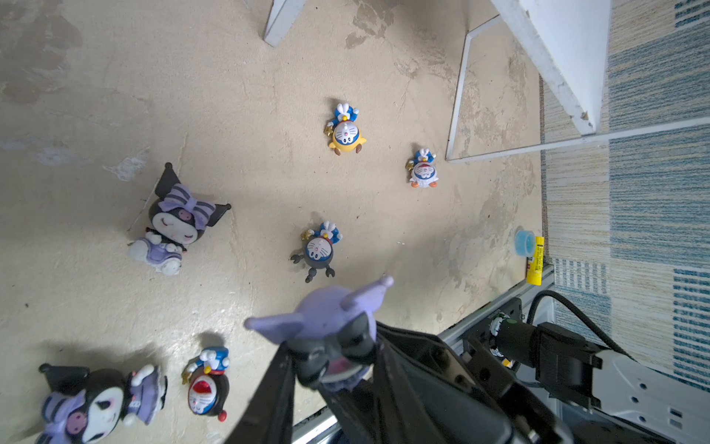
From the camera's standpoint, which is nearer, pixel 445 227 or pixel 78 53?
pixel 78 53

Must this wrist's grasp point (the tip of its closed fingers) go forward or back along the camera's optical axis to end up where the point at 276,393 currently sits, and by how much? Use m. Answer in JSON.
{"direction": "back", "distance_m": 0.029}

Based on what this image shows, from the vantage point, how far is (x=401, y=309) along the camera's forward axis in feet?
1.09

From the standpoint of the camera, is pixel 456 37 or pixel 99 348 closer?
pixel 99 348

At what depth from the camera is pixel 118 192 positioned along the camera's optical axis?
17.5 cm

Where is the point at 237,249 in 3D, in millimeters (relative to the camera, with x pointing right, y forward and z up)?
(-90, 218, -29)

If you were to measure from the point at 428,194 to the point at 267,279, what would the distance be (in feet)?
0.80

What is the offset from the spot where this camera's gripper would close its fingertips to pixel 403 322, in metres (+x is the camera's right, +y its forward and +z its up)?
(0.084, 0.239, -0.085)

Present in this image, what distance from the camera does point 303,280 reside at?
253mm

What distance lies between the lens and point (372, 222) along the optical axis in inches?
11.83

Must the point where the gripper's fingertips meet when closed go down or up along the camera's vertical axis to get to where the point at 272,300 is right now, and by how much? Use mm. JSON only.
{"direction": "down", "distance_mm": 25}

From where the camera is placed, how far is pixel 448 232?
1.262 feet

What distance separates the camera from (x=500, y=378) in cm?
14.2

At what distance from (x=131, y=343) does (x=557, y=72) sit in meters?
0.37

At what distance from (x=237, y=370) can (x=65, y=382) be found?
0.356 feet

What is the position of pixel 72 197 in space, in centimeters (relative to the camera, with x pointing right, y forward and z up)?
(-17.5, 16.2, 1.0)

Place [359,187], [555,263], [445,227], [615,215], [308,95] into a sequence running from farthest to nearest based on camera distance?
1. [555,263]
2. [615,215]
3. [445,227]
4. [359,187]
5. [308,95]

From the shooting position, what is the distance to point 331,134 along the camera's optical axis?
0.853 ft

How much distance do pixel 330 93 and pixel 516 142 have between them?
0.45 meters

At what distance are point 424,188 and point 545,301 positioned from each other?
0.51 meters

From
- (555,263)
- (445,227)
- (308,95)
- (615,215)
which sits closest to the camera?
(308,95)

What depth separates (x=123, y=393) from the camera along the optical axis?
0.522 ft

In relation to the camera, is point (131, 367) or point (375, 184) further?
point (375, 184)

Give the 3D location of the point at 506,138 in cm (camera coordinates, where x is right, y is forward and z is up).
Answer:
(32.4, 48.5, 13.8)

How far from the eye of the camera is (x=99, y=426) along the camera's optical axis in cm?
14.8

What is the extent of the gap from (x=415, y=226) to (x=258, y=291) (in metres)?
0.22

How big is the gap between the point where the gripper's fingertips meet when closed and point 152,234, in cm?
14.9
